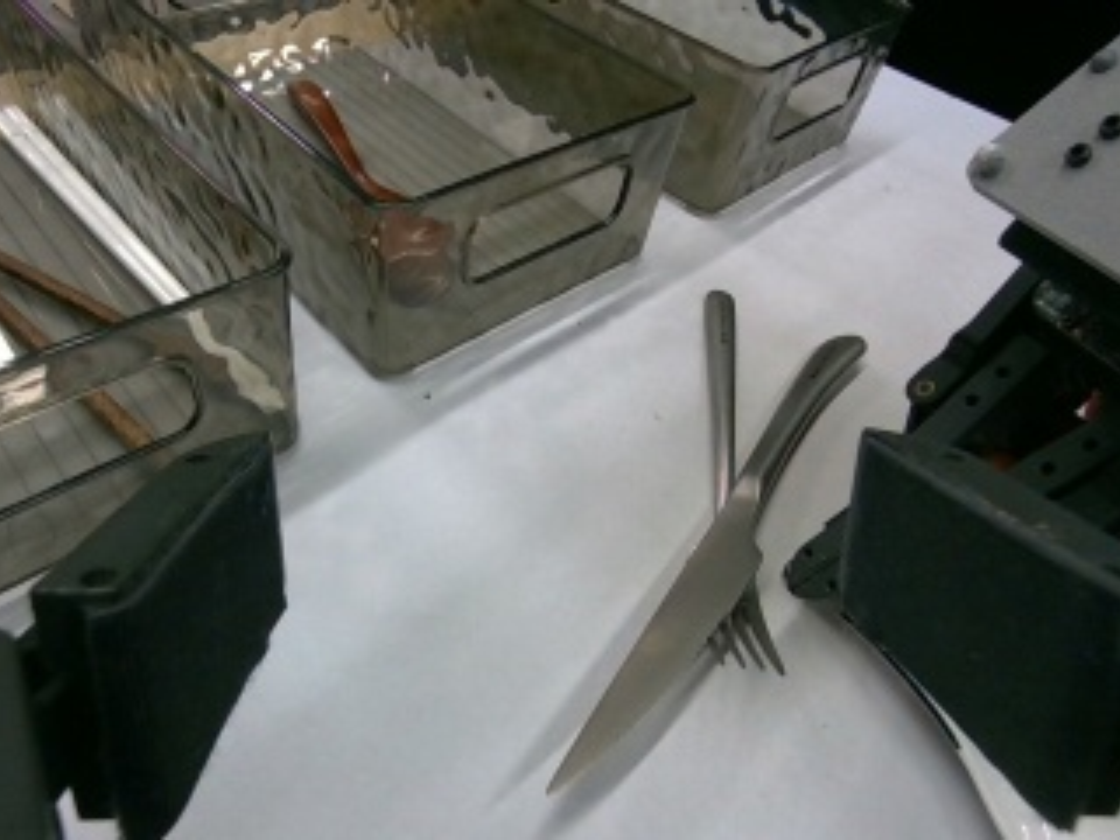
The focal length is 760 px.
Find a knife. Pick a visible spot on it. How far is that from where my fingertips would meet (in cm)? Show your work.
Where the fingertips would meet: pixel (568, 470), depth: about 11.4 cm
Knife: pixel (719, 575), depth: about 22.7 cm
Ahead = object depth - fingertip depth = 22.7 - 11.4 = 11.3 cm
Right of the fingertips: about 5.5 cm
Down from the fingertips: about 3.9 cm
Distance = sqrt(ahead^2 + right^2 + down^2) = sqrt(11.3^2 + 5.5^2 + 3.9^2) = 13.2 cm
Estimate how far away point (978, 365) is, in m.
0.205
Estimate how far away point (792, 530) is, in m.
0.260
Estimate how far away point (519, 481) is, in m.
0.260
